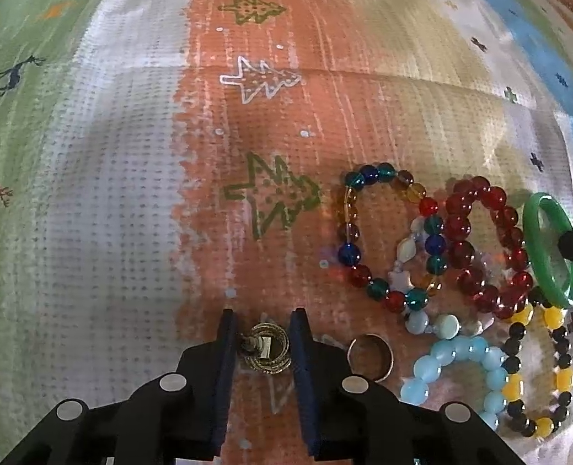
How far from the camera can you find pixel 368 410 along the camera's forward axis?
65 mm

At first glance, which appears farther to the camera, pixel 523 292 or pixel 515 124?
pixel 515 124

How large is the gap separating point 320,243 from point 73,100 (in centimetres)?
13.9

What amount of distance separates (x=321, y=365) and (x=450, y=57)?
0.230 metres

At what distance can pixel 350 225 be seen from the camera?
5.56 inches

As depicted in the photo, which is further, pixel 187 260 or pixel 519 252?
pixel 519 252

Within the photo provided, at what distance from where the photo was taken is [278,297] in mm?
126

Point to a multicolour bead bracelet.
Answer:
(384, 238)

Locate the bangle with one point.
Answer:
(552, 250)

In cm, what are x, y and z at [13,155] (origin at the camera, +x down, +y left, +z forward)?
(-3.8, 12.9, 12.0)

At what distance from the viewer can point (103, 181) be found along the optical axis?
0.412 ft

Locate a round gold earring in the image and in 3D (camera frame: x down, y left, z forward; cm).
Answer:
[268,347], at (4.2, 0.6, 11.8)

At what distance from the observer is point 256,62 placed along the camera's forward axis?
16.7 cm

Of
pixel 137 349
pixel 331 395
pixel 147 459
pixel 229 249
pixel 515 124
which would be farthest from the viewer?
pixel 515 124

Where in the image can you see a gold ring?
[370,356]

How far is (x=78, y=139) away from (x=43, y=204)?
34mm

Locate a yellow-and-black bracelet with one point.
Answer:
(539, 371)

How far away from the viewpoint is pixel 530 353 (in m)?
0.140

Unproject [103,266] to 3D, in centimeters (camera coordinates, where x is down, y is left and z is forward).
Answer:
(1.3, 6.9, 11.5)

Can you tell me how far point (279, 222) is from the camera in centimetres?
13.7

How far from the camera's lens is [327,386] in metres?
0.076

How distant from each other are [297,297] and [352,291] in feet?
0.076

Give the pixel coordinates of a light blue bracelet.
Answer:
(458, 373)
